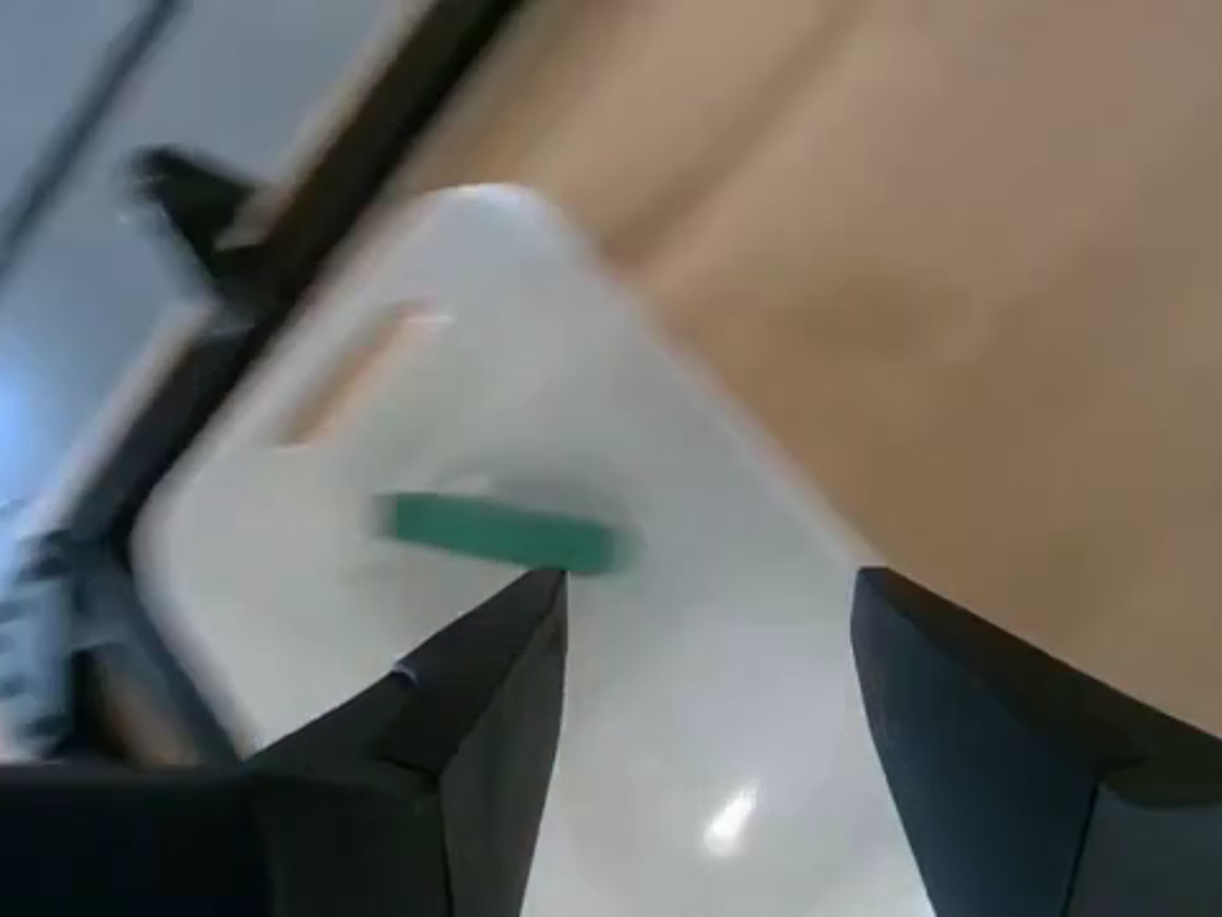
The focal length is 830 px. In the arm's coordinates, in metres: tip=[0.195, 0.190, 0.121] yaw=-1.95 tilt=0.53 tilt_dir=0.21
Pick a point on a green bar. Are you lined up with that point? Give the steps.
Green bar: pixel (505, 531)
Where the gripper would land: (828, 570)
Error right in the image ≈ -0.092 m
Error up in the image ≈ 0.012 m
Image right, in the arm's axes = (cos(yaw), sin(yaw)) = (cos(-1.95), sin(-1.95)) = (-0.370, -0.929)
Image up, in the arm's axes = (-sin(yaw), cos(yaw)) = (0.929, -0.370)
Move = error right × image right + error up × image up = -0.092 × (-0.370, -0.929) + 0.012 × (0.929, -0.370) = (0.045, 0.081) m
New position = tip + move = (0.195, 0.190) + (0.045, 0.081) = (0.240, 0.271) m
Length of the move = √(0.045² + 0.081²) = 0.093 m
Lined up (within 0.02 m)? 0.093 ≥ 0.02, so no
